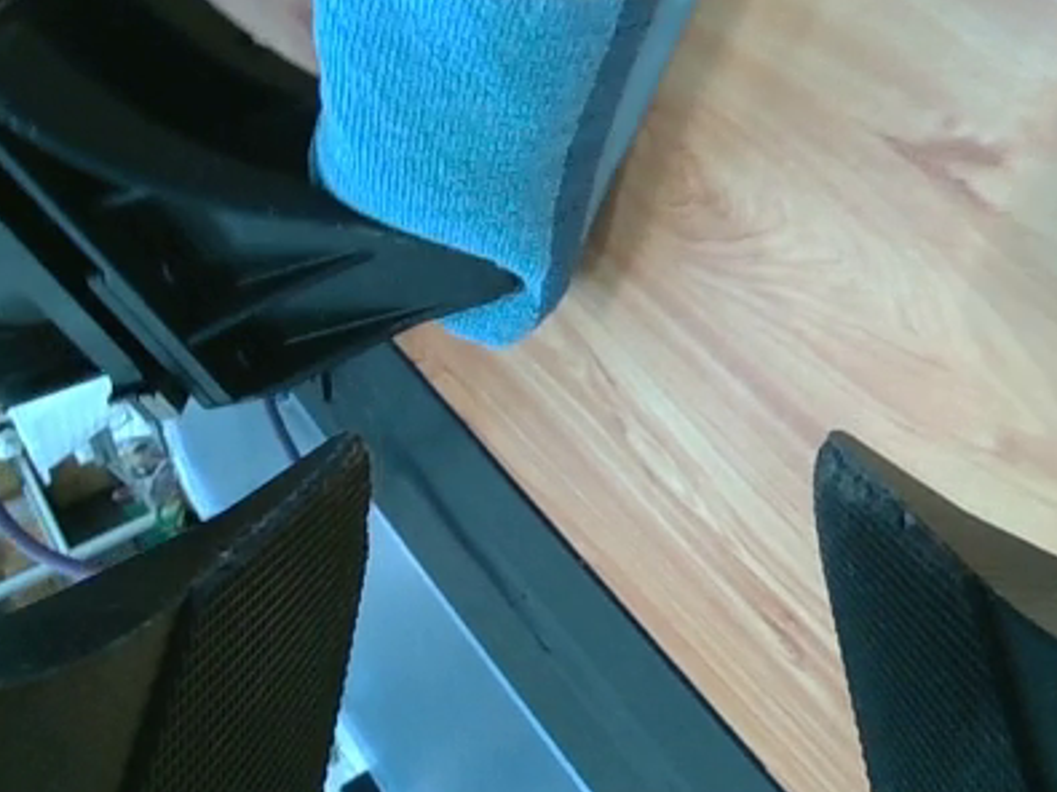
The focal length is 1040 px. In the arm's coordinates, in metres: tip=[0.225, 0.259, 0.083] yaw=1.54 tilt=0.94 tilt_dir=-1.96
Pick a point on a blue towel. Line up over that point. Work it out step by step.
Blue towel: pixel (493, 25)
Where the gripper would land: (913, 293)
Offset right in the image ≈ -0.061 m
Offset up in the image ≈ 0.042 m
Image right, in the arm's axes = (cos(yaw), sin(yaw)) = (cos(1.54), sin(1.54)) = (0.031, 1.000)
Image up, in the arm's axes = (-sin(yaw), cos(yaw)) = (-1.000, 0.031)
Move = offset right · image right + offset up · image up = -0.061 · (0.031, 1.000) + 0.042 · (-1.000, 0.031) = (-0.044, -0.060) m
New position = tip + move = (0.225, 0.259) + (-0.044, -0.060) = (0.181, 0.199) m
Distance to move = √((-0.044)² + (-0.060)²) = 0.074 m
Lined up to begin with (within 0.02 m)? 0.074 ≥ 0.02, so no
